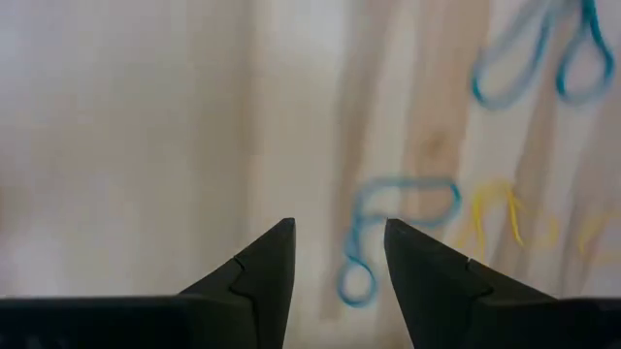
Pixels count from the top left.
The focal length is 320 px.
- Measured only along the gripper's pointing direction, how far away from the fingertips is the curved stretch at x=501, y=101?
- 11.3 cm
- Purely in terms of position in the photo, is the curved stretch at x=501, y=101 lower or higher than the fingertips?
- higher
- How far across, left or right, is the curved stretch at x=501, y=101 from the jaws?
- right 11.3 cm
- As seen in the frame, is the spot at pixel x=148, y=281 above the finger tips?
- no
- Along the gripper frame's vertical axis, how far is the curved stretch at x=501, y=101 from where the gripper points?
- up 3.3 cm
